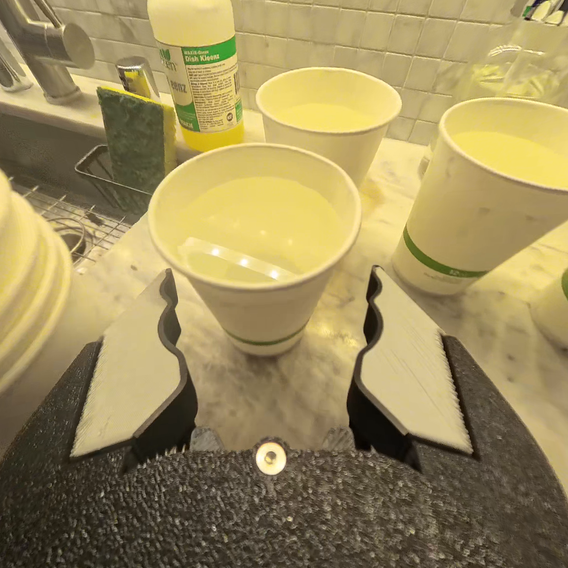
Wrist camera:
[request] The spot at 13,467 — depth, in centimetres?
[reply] approximately 5.1 cm
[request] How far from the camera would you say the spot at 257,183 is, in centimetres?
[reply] approximately 14.4 cm
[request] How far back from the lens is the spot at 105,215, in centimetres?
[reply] approximately 50.4 cm
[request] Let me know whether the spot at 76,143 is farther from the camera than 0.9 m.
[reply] no
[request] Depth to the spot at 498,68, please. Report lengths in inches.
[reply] approximately 8.5 in
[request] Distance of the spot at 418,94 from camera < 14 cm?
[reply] no
